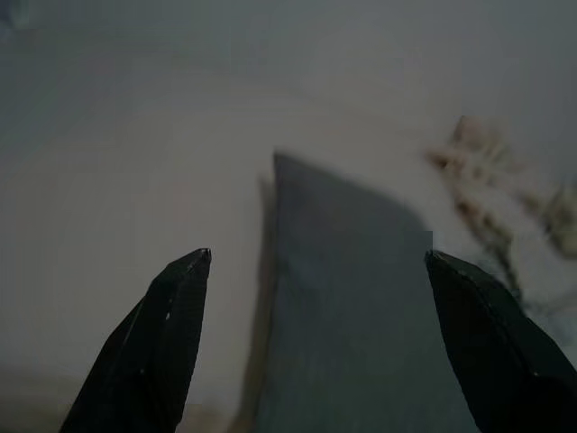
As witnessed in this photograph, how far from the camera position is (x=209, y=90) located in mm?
815

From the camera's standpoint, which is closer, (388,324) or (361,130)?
(388,324)

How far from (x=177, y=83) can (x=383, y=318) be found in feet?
2.276

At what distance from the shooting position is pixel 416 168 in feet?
2.702

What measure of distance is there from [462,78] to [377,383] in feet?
2.644

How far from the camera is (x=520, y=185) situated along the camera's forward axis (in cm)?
86.8

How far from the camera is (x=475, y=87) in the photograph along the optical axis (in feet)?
2.864

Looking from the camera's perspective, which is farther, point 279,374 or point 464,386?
point 279,374

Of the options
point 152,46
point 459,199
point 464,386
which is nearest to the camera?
point 464,386

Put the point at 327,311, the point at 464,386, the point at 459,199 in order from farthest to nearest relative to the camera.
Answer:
the point at 459,199 → the point at 327,311 → the point at 464,386

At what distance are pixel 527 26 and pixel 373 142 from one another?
410 millimetres

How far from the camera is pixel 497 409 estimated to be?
7.5cm

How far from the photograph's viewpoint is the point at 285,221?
0.417 metres

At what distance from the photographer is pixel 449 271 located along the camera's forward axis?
0.093m

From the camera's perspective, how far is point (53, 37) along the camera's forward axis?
84.3 cm

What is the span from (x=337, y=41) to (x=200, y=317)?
0.862 m

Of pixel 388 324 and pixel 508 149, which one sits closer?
pixel 388 324

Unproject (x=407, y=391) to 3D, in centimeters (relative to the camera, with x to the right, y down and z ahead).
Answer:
(10.0, 14.9, 30.3)

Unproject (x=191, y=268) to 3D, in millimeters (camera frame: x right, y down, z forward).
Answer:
(-25, 14, 95)

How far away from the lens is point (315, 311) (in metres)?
0.331

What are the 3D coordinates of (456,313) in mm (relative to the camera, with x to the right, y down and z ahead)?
(42, 25, 92)

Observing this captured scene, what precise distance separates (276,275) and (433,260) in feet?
0.894

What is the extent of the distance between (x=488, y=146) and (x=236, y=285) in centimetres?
79.8
